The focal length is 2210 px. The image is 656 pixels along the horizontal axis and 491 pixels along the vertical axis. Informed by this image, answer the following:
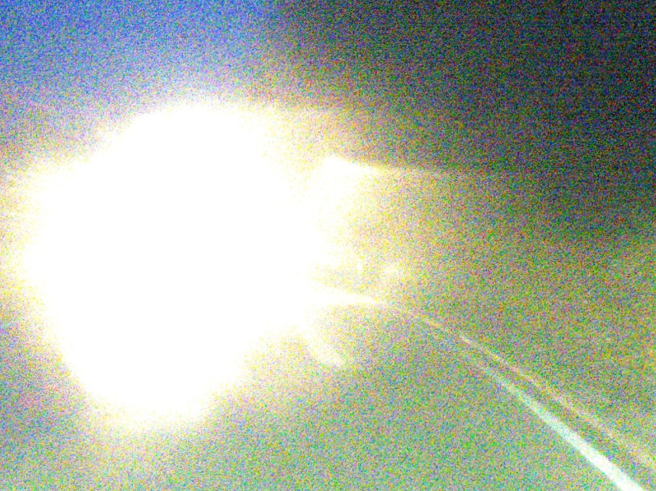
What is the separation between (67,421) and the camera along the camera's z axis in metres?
17.6

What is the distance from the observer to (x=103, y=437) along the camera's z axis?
1611cm

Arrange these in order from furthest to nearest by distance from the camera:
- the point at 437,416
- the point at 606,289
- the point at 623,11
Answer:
the point at 623,11 > the point at 606,289 > the point at 437,416

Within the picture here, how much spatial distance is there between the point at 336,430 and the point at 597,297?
20.4 m

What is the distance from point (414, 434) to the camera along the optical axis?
16763 mm

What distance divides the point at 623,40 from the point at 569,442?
2559cm

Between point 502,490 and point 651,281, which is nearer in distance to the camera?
point 502,490

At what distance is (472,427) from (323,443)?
2039 mm

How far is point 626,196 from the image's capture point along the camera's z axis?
4126 centimetres

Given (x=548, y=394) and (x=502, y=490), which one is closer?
(x=502, y=490)

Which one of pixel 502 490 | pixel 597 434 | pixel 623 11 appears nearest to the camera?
pixel 502 490

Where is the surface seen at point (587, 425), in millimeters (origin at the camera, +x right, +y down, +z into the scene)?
(2071, 1432, 17571)

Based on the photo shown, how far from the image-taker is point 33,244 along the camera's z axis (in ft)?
170

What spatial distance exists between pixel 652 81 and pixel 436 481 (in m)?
26.3

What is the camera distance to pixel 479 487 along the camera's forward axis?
13.3 metres

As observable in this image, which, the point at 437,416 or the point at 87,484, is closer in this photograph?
the point at 87,484

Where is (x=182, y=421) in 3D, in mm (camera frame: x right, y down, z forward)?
(-1176, 1408, 17824)

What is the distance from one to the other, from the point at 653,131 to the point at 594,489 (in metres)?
23.9

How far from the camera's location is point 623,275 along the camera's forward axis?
124 ft

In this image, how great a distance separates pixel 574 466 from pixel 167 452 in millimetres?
2723

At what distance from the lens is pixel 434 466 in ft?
46.5

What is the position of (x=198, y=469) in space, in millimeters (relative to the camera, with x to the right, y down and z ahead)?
(-820, 1415, 14021)

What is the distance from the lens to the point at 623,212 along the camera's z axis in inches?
1634
